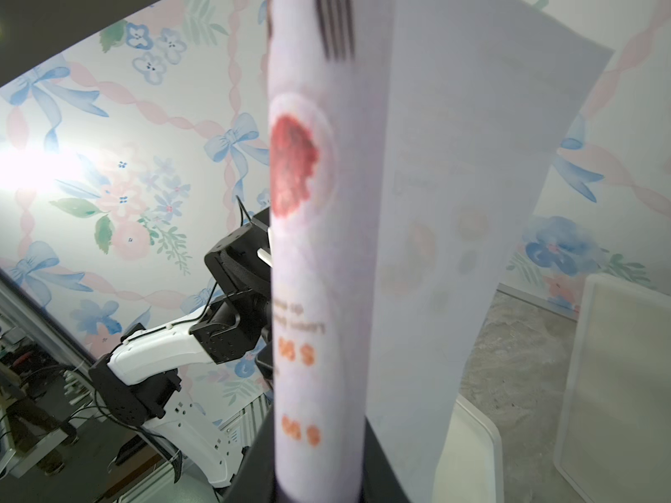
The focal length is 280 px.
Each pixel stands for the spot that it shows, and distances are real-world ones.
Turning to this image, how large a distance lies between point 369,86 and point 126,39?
2.763ft

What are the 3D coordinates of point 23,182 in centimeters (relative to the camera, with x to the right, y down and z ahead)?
(-69.7, -14.4, 59.5)

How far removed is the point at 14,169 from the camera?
0.585 metres

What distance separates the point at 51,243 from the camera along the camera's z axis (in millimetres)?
637

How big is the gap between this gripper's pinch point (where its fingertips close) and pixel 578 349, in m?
0.435

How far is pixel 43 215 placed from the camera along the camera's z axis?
0.620 metres

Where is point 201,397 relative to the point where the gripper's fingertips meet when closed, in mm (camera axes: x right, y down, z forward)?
(-403, 361, 734)

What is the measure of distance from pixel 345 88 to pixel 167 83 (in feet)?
2.638

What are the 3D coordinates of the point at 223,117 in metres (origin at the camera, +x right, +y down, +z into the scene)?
(-0.287, -0.318, 0.706)

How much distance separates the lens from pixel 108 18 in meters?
0.580

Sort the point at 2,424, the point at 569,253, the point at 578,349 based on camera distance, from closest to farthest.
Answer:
1. the point at 578,349
2. the point at 569,253
3. the point at 2,424

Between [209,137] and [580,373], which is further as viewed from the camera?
[209,137]

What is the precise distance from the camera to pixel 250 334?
1.077 ft

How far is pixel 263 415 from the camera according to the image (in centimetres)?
82.5

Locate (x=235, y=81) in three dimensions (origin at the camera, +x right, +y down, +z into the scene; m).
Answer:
(-0.254, -0.401, 0.701)

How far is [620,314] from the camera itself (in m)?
0.329

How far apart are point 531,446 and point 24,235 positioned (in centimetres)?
110.9

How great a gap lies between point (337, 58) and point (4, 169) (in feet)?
2.991

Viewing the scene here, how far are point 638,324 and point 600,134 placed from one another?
0.936 ft

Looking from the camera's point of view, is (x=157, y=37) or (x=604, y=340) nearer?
(x=604, y=340)

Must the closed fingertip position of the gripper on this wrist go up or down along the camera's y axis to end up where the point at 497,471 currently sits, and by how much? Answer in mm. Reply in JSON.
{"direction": "down", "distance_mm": 145}

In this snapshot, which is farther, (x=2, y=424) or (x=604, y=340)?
(x=2, y=424)

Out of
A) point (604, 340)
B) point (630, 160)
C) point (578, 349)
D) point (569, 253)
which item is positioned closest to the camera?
point (604, 340)

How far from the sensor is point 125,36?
1.982 ft

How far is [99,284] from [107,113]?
1.267 feet

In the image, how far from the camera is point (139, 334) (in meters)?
0.432

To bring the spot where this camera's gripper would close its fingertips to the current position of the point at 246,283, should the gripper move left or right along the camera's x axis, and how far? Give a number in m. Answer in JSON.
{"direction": "left", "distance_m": 0.096}
